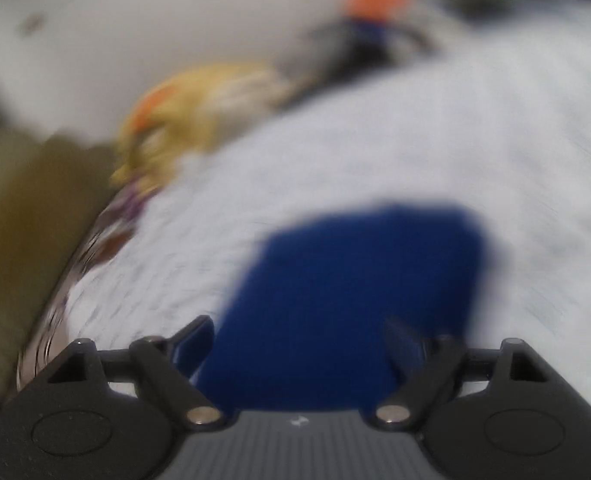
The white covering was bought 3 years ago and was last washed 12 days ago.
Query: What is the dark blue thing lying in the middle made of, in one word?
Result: Fabric
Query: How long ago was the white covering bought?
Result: 3 years ago
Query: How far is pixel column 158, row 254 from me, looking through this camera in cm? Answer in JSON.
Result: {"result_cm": 54.5}
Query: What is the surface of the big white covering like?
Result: Bumpy and quilted-looking
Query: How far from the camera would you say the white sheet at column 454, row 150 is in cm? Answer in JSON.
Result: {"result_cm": 29.3}
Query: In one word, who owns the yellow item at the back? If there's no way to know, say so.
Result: Unknown
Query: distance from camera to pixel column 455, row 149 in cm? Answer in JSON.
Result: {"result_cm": 29.3}
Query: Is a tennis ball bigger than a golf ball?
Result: Yes, a tennis ball is bigger than a golf ball.
